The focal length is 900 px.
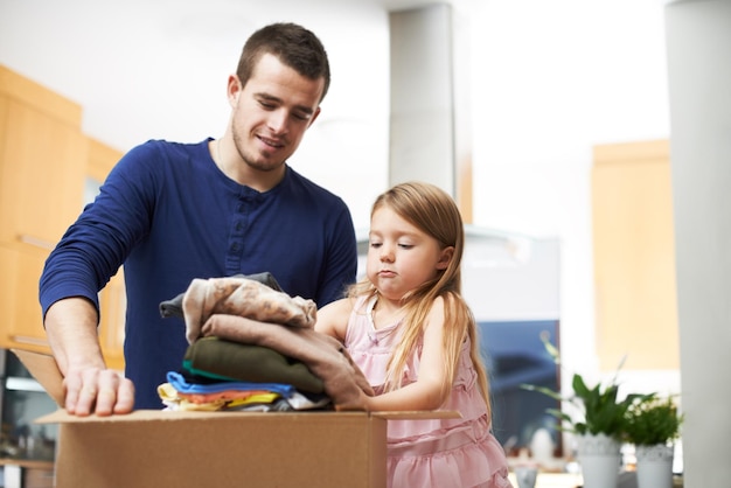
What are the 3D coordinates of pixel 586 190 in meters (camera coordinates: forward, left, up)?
(5.38, -1.32, 0.32)

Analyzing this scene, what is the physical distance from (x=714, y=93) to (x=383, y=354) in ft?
7.14

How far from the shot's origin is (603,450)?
2691 mm

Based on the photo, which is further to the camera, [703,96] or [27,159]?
[27,159]

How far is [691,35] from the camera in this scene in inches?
124

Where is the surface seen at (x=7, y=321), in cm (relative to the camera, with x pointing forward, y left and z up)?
(421, 167, -36)

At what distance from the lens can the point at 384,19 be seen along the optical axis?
3.61m

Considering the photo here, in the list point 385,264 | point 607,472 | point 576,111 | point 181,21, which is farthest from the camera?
point 576,111

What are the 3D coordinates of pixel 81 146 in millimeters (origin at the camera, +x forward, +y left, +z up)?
(4742, 1493, 512)

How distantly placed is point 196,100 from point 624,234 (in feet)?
7.87

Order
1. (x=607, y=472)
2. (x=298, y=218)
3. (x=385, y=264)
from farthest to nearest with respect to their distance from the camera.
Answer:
1. (x=607, y=472)
2. (x=298, y=218)
3. (x=385, y=264)

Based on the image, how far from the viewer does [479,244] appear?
3.56m

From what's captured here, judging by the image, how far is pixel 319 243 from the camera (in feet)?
5.57

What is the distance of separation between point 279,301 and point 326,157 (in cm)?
450

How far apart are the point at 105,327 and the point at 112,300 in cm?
16

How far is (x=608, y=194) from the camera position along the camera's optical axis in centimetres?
498

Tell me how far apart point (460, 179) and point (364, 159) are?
2.15 meters

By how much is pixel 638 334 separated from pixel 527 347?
867 mm

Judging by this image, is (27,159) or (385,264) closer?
(385,264)

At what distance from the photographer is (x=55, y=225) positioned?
452 centimetres

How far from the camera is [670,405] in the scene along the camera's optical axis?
2785mm

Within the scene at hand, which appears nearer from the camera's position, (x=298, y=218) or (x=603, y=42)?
(x=298, y=218)

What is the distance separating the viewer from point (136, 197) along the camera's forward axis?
5.08 ft
